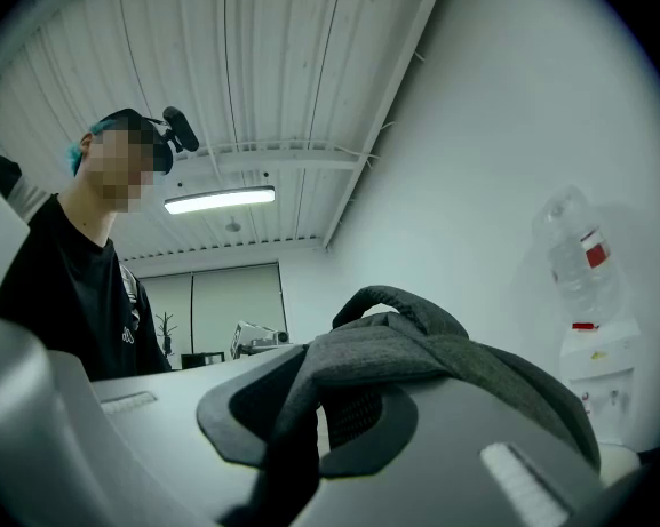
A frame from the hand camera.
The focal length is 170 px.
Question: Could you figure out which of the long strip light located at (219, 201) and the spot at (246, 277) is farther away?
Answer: the spot at (246, 277)

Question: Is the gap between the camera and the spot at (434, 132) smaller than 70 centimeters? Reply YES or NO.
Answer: NO

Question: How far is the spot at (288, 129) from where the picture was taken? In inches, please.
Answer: 52.1 inches or so.

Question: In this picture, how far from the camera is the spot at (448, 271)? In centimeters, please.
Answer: That's 108.0 centimeters.

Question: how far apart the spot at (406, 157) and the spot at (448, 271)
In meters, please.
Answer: Roughly 0.975 meters in a straight line.

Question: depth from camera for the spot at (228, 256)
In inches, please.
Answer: Close to 107.1 inches.

